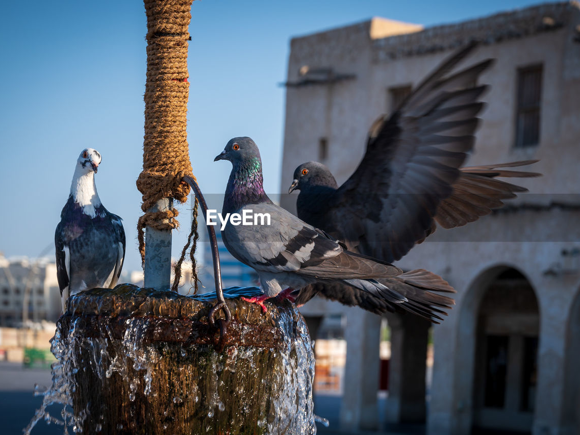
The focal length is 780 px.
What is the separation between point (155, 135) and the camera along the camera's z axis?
12.5 feet

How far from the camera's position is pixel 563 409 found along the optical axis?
14.0 meters

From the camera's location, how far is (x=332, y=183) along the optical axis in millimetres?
4676

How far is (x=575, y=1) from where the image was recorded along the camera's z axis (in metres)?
14.5

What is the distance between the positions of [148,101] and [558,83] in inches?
492

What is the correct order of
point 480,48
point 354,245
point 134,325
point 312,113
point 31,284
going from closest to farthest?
point 134,325
point 354,245
point 480,48
point 312,113
point 31,284

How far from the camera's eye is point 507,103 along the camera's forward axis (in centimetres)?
1562

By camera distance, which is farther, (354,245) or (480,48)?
(480,48)

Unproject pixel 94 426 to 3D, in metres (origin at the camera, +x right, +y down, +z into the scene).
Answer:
(-0.85, 0.91, 3.40)

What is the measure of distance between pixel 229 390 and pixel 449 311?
13166 mm

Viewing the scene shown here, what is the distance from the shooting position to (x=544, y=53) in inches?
590

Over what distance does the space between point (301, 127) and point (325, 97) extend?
99 cm

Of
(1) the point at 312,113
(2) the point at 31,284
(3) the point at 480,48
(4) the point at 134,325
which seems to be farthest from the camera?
(2) the point at 31,284

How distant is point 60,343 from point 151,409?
55cm

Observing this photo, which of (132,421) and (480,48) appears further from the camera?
(480,48)

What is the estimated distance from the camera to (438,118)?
3657 mm

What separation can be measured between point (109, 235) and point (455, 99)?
1765 millimetres

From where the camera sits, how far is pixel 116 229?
3870 millimetres

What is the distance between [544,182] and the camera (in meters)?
15.0

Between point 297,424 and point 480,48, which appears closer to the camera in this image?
point 297,424

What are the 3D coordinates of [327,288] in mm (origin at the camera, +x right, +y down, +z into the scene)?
(204, 391, 4274)

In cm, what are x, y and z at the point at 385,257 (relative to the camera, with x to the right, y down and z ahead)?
(52, 22, 427)

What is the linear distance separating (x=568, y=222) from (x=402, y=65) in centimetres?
525
